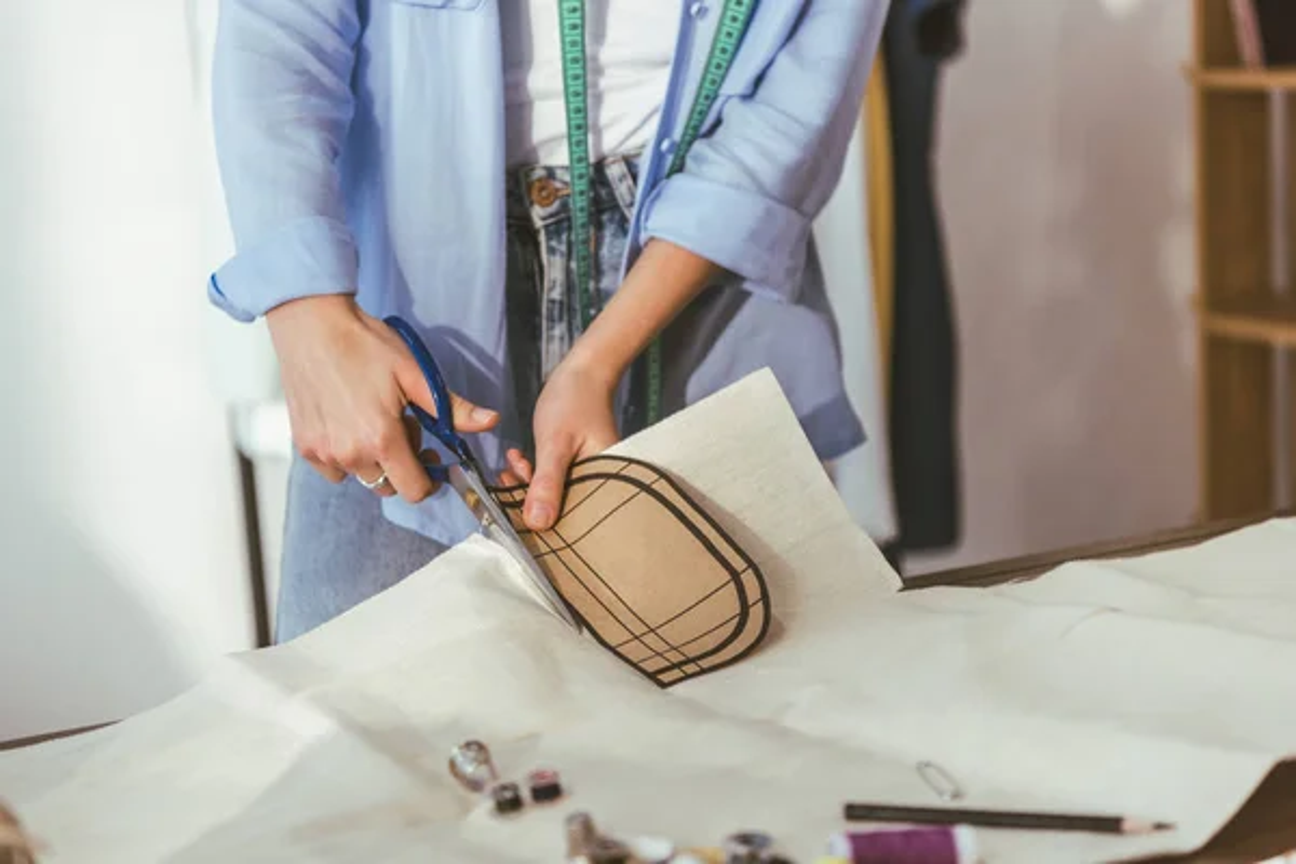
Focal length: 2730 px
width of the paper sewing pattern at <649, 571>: 10 centimeters
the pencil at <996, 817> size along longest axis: 17 centimeters
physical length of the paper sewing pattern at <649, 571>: 18 centimeters
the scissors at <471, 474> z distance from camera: 170 centimeters
